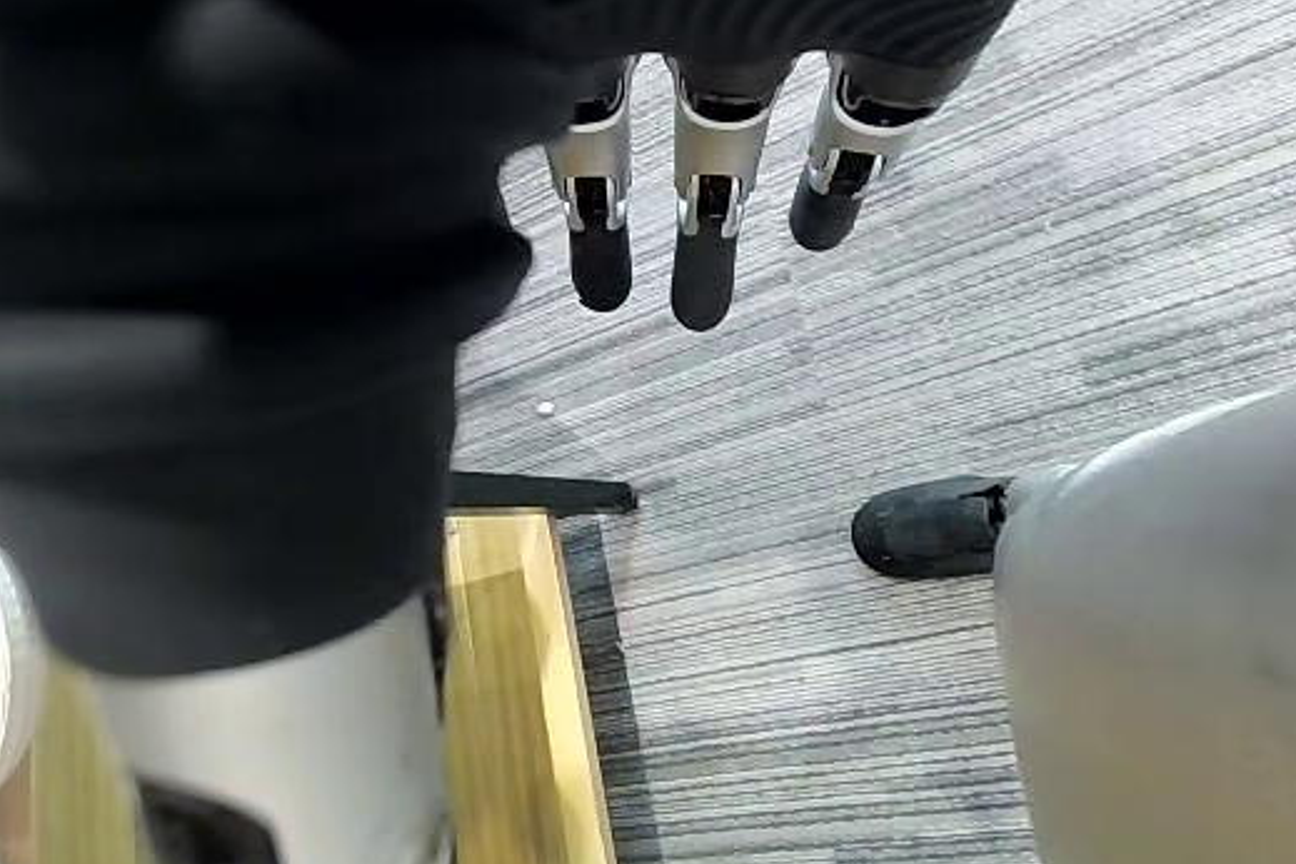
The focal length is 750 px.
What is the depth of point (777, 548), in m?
0.58
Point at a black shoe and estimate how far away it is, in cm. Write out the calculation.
Pixel: (932, 528)
Endpoints: (931, 483), (931, 578)
Span in pixels = 578 − 483 = 95 px
Physical span ≈ 6.4 cm
Depth = focal length × physical span ÷ span in pixels = 750 × 6.4 ÷ 95 = 50.5 cm
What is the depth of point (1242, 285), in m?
0.47
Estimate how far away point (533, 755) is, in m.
0.52
